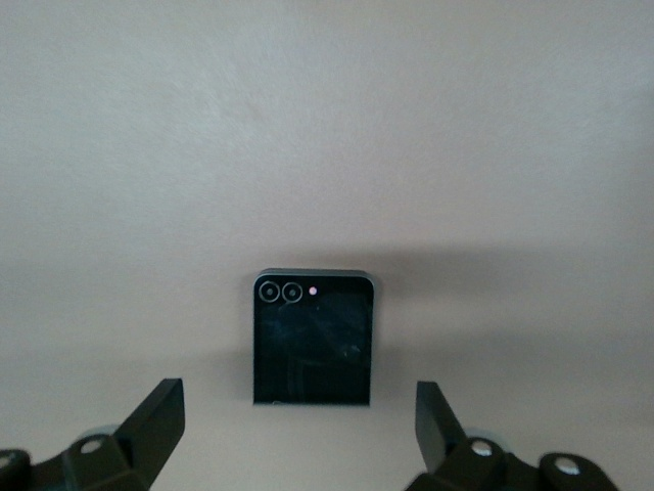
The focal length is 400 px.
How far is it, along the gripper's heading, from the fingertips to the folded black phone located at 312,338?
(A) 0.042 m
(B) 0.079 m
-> (B) 0.079 m
